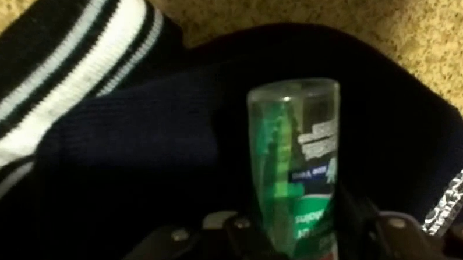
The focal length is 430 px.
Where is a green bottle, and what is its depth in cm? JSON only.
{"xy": [289, 150], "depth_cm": 14.3}
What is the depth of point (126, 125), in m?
0.18
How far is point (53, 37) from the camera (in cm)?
17.3
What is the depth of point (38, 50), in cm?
17.3
